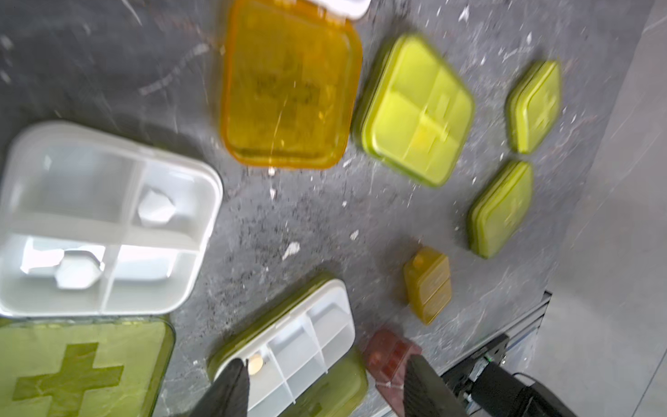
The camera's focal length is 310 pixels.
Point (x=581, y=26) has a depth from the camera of 35.1 centimetres.
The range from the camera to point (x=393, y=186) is 23.0 centimetres.
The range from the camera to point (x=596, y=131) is 51.6 centimetres.
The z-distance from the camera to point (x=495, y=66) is 26.7 centimetres.
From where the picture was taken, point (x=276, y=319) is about 18.3 centimetres away.
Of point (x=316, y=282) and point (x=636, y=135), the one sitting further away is point (x=636, y=135).
